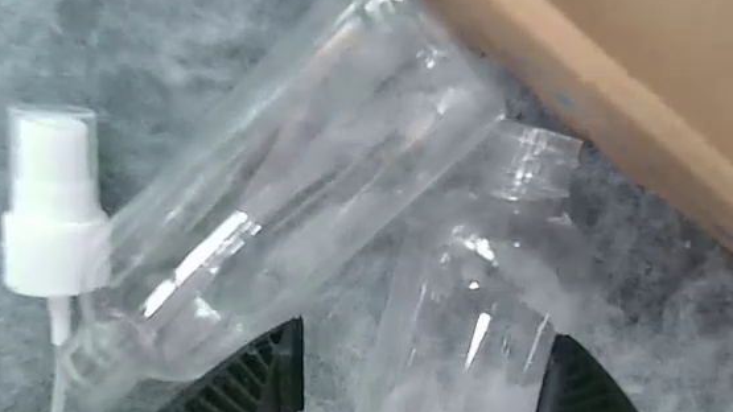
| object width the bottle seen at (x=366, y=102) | 47 millimetres. |
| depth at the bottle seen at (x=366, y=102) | 141 millimetres. |
